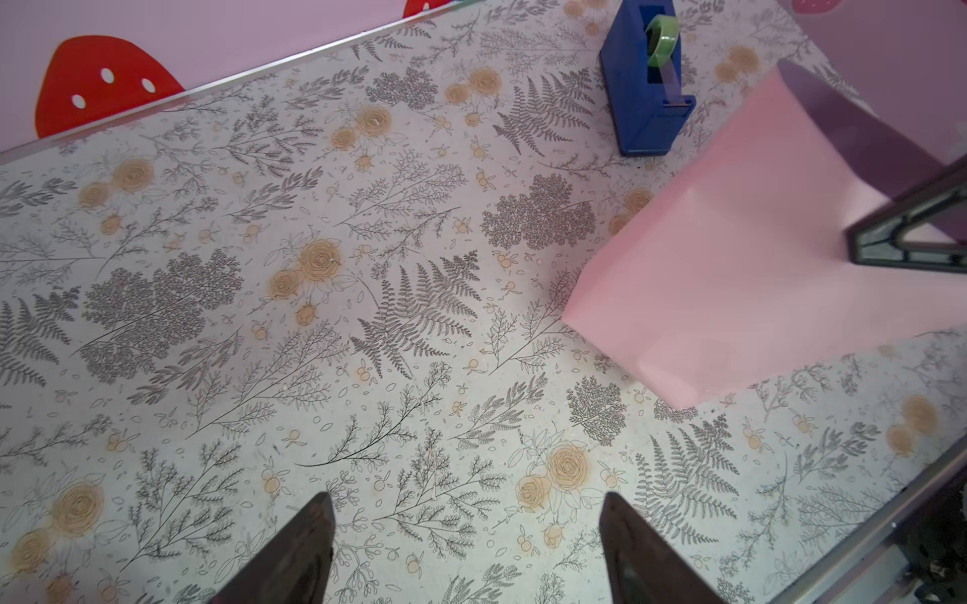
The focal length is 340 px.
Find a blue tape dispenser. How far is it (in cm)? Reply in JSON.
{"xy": [643, 94], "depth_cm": 36.8}
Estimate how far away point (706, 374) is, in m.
0.25
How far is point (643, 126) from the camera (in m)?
0.37
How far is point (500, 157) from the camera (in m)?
0.40
